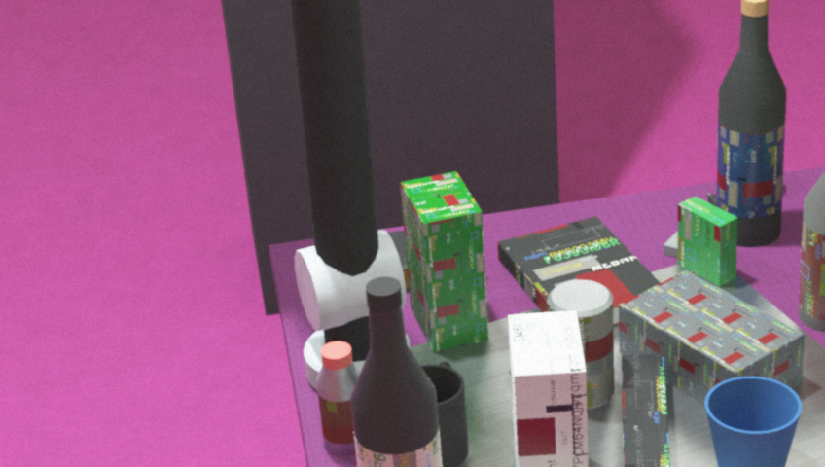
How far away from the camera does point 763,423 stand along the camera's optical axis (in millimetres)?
1780

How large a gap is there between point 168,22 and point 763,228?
9.456 feet

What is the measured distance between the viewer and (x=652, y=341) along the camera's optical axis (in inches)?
74.58

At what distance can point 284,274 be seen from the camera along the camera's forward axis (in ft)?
7.011

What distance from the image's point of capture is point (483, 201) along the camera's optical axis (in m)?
3.454

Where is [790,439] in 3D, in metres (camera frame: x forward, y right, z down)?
(1.721, 0.359, 0.195)

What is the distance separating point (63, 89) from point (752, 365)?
2.921 meters

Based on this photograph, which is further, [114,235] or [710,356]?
[114,235]

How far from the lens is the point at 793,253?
2.099m

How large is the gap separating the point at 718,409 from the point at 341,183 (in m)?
0.430

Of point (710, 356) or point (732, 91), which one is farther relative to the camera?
point (732, 91)

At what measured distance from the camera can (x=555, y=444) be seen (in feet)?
5.499

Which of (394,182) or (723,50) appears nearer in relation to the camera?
(394,182)

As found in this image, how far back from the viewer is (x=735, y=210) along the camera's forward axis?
2.099 metres

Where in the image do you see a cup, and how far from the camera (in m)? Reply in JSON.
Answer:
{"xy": [752, 413], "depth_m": 1.781}

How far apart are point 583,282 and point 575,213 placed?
37.0 cm

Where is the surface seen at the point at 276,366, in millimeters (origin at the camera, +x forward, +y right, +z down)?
(3361, -252, 246)

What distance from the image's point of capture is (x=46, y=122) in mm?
4291
